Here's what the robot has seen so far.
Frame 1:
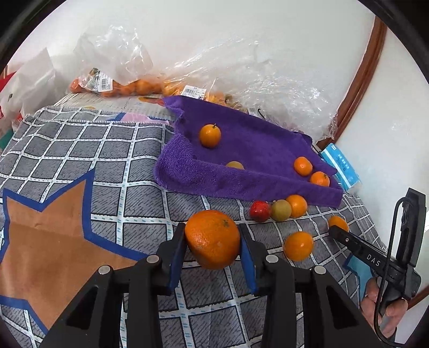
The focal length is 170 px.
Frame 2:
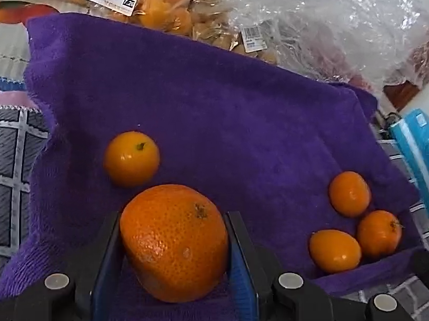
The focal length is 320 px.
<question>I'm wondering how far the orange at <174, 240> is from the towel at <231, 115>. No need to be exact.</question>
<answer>19 cm</answer>
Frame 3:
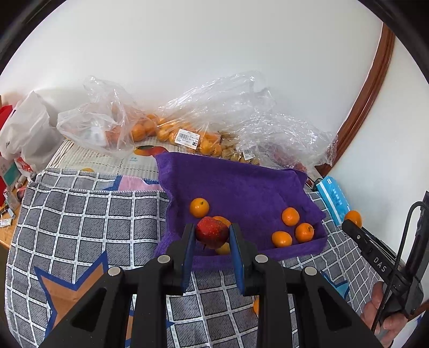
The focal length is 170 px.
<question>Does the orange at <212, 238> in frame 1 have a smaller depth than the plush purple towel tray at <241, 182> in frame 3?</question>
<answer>yes</answer>
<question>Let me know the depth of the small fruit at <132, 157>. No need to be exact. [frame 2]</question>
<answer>17 cm</answer>
